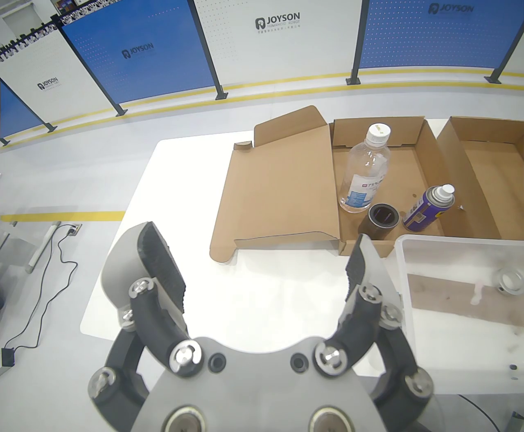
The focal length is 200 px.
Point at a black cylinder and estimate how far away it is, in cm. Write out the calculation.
Location: (382, 219)
Edge pixels: (366, 215), (392, 230)
Size in the image = √((392 − 366)² + (230 − 215)²) = 30 px
True size ≈ 4.8 cm
Depth = focal length × true size ÷ size in the image = 200 × 4.8 ÷ 30 = 32.0 cm
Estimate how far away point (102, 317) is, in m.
0.410
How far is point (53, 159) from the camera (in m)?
2.328
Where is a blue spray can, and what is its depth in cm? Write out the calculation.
Location: (428, 208)
Edge pixels: (420, 198), (438, 216)
Size in the image = √((438 − 420)² + (216 − 198)²) = 25 px
True size ≈ 4.3 cm
Depth = focal length × true size ÷ size in the image = 200 × 4.3 ÷ 25 = 34.4 cm
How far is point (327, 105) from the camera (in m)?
1.870
